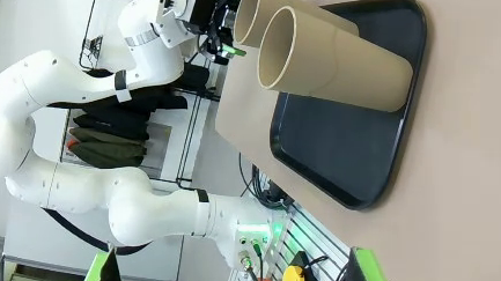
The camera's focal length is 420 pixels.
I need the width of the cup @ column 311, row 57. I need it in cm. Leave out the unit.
7.4
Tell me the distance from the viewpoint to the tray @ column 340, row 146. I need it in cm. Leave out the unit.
55.3
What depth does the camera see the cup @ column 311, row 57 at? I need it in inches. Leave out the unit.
15.0
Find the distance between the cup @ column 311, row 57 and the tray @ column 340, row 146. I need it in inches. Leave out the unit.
8.1
